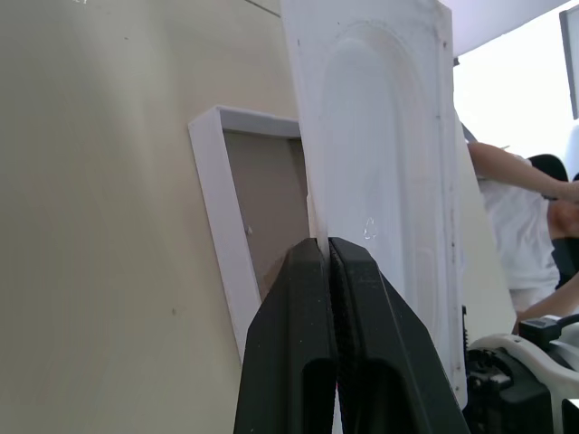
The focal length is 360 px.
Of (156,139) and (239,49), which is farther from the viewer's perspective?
(239,49)

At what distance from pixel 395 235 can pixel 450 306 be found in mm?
45

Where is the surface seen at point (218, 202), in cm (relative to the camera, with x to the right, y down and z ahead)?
(-3.3, -0.8, 16.5)

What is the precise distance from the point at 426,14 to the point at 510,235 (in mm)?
920

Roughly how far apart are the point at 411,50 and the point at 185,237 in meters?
0.122

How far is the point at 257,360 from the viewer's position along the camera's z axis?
61 mm

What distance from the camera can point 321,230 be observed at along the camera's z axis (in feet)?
0.303

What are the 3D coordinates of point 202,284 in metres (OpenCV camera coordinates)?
(-0.038, 0.028, 0.155)

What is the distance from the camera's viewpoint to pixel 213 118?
0.534ft

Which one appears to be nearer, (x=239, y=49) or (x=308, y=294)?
(x=308, y=294)

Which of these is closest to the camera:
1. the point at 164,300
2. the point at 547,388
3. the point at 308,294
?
the point at 308,294

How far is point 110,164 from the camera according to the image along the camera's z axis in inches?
5.37

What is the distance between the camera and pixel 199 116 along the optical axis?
16.7cm

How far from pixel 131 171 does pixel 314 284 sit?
0.341 feet

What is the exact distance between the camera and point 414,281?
0.523 ft

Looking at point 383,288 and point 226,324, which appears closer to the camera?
point 383,288

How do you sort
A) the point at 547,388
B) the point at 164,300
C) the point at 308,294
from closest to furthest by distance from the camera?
the point at 308,294 → the point at 164,300 → the point at 547,388

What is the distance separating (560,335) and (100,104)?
10.89 inches

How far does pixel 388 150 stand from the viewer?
15.1cm

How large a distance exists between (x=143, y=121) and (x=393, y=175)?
4.30 inches

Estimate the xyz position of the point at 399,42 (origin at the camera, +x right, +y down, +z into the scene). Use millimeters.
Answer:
(43, -70, 140)

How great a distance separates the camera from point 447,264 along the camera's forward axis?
0.163m

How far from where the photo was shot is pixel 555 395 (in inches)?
6.95
